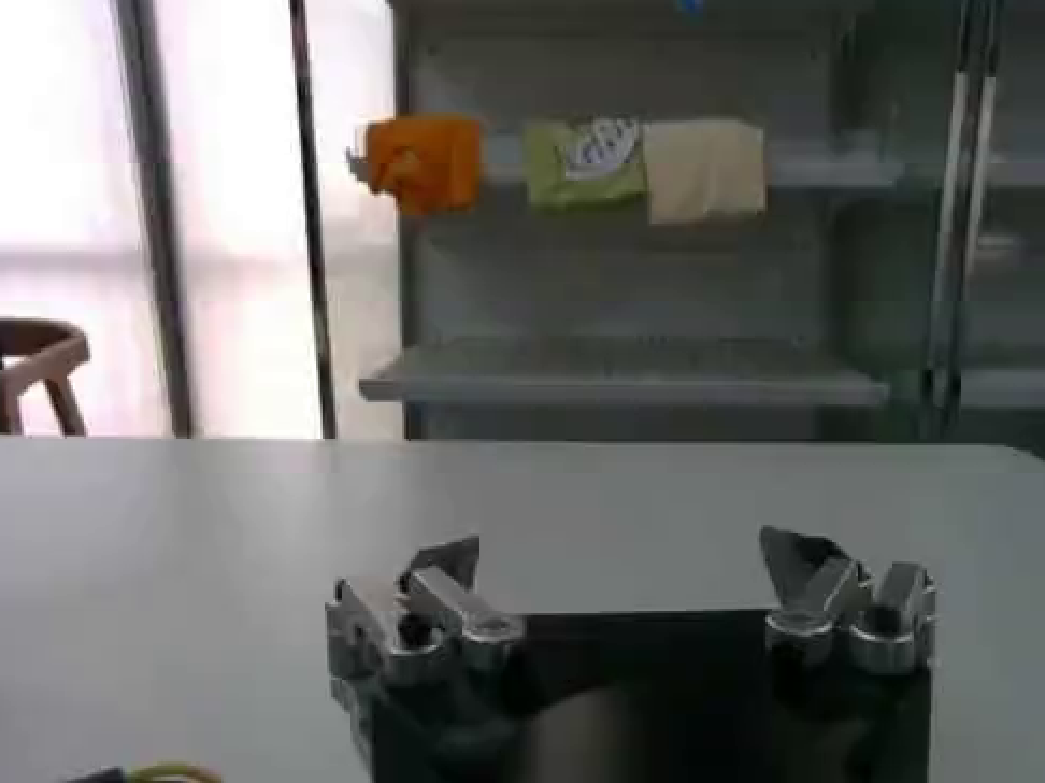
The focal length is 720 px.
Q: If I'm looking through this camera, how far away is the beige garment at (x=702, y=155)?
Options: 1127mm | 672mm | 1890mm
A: 1127mm
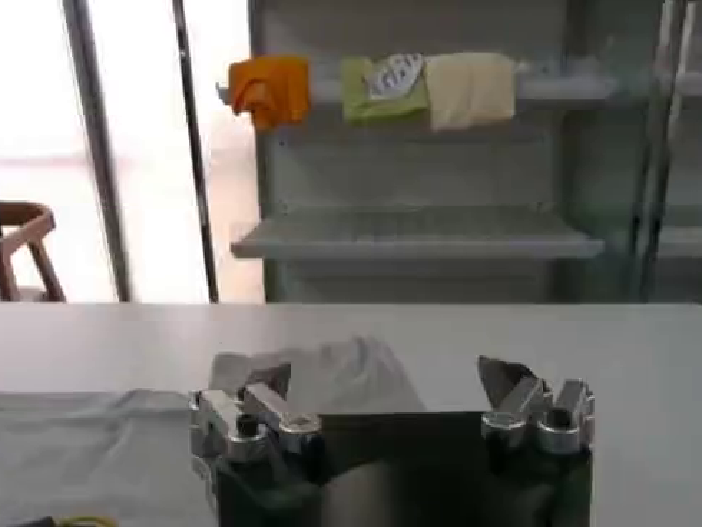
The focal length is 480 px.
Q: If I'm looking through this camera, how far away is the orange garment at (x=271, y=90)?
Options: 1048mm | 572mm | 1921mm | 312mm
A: 1048mm
